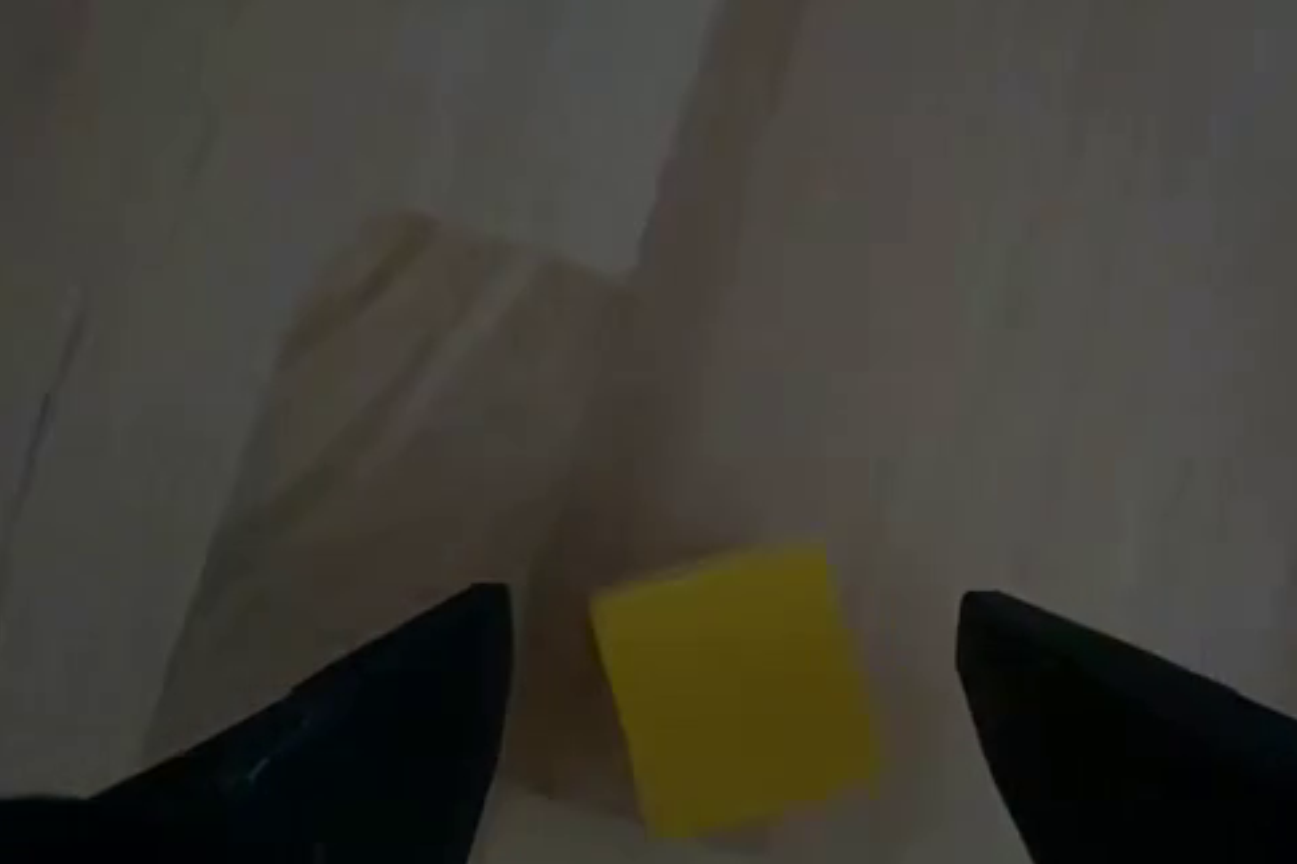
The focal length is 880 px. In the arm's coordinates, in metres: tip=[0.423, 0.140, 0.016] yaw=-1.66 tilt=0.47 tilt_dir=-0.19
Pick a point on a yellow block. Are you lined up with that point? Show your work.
Yellow block: pixel (736, 680)
Spot straight below the gripper: (747, 622)
Offset right in the picture ≈ -0.002 m
Offset up in the picture ≈ -0.006 m
Picture right, in the arm's axes = (cos(yaw), sin(yaw)) = (cos(-1.66), sin(-1.66)) = (-0.089, -0.996)
Picture up, in the arm's axes = (-sin(yaw), cos(yaw)) = (0.996, -0.089)
Move = offset right × picture right + offset up × picture up = -0.002 × (-0.089, -0.996) + (-0.006) × (0.996, -0.089) = (-0.006, 0.003) m
New position = tip + move = (0.423, 0.140) + (-0.006, 0.003) = (0.417, 0.143) m
Length of the move = √((-0.006)² + 0.003²) = 0.007 m
Lined up (within 0.02 m)? 0.007 < 0.02, so yes
